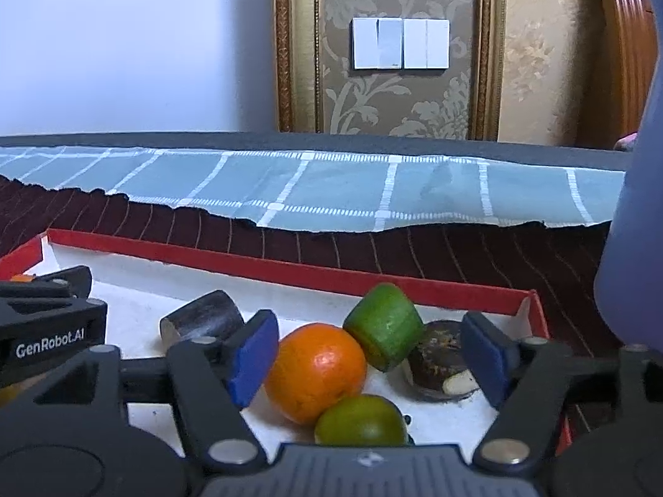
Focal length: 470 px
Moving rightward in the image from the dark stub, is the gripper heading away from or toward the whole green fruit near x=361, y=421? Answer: Toward.
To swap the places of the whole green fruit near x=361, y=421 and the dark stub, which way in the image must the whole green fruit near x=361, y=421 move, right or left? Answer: Left.
